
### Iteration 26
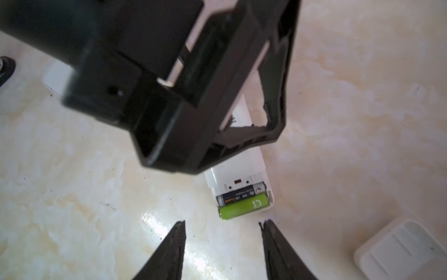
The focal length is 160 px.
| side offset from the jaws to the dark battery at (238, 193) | right: 1.6cm |
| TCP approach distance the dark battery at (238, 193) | 4.0cm |

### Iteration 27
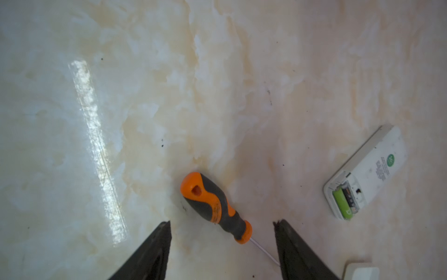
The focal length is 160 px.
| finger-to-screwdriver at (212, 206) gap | 2.7cm |

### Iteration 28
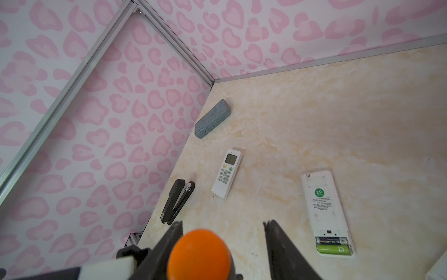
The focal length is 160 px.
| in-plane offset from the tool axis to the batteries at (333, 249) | right: 17.9cm, down: 16.8cm |
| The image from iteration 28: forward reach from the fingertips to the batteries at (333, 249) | 8.4cm |
